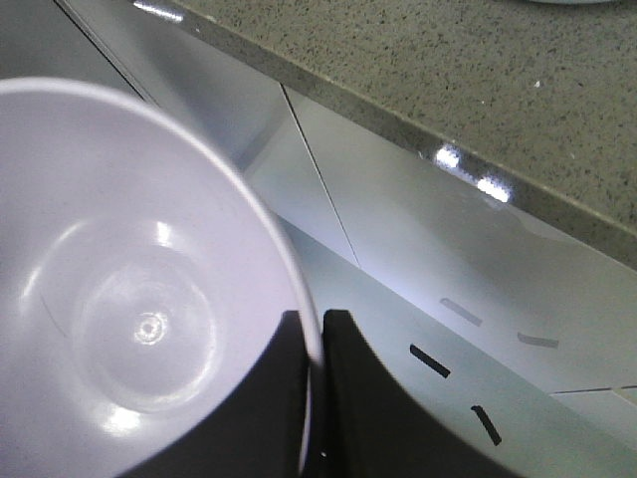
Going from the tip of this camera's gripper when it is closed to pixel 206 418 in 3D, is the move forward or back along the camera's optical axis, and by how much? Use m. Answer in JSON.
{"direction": "back", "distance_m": 0.048}

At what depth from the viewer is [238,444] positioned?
6.4cm

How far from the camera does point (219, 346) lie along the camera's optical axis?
0.496 ft

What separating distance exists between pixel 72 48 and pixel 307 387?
0.791 meters

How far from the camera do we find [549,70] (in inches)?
11.14

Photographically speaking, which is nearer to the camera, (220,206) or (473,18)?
(220,206)

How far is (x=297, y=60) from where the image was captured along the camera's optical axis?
1.104 feet

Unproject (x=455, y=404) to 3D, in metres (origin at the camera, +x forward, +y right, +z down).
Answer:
(1.019, 0.281, 0.372)

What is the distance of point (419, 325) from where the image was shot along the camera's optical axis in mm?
1078

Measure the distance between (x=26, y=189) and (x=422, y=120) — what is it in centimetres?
22.2

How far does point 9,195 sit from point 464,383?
1.025 m

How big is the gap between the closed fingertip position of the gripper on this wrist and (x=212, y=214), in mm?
46

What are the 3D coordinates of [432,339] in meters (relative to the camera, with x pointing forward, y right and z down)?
(1.064, 0.245, 0.248)

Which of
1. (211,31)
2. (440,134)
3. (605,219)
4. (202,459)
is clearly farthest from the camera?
(211,31)

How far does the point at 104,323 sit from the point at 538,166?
23.3cm

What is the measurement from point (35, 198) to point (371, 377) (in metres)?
0.114

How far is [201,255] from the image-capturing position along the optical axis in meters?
0.147

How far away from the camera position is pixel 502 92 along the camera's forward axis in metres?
0.286

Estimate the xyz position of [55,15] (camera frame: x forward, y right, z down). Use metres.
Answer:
(0.674, -0.361, -0.287)

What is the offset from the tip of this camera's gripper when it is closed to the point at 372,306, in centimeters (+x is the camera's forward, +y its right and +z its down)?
(99.0, 12.1, 15.5)

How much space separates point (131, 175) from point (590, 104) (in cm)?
24.8

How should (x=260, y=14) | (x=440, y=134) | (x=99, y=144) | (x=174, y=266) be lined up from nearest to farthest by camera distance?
(x=99, y=144) → (x=174, y=266) → (x=440, y=134) → (x=260, y=14)

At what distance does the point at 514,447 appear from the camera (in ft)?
3.190

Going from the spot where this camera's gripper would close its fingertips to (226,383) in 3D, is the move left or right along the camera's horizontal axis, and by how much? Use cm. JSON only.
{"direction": "left", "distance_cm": 2.8}

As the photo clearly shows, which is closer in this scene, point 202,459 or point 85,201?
point 202,459

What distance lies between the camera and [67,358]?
0.515ft

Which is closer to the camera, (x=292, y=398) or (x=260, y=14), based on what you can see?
(x=292, y=398)
